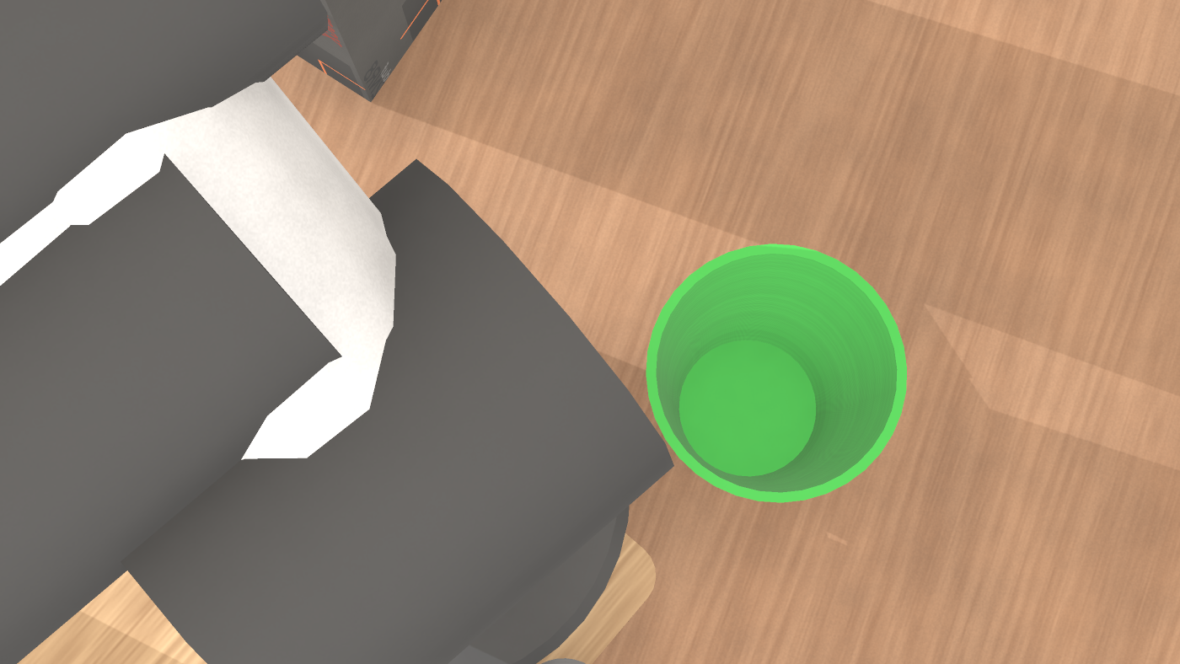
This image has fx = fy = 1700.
Based on this photo, what's the distance between the cup seen at (776, 372) and the point at (519, 443)?
Options: 10.7 cm | 5.2 cm | 22.1 cm
Answer: 22.1 cm
How distant is the point at (724, 349) from the point at (691, 312)?
Options: 7.1 cm | 24.5 cm | 3.8 cm | 13.2 cm
Answer: 7.1 cm
Which is farther away in this picture, the point at (855, 294) or the cup seen at (776, 372)?
Options: the cup seen at (776, 372) | the point at (855, 294)
Answer: the cup seen at (776, 372)
The point at (866, 270) farther than the point at (345, 517) by?
Options: 44.9 cm | 22.3 cm | 11.1 cm
Answer: 22.3 cm
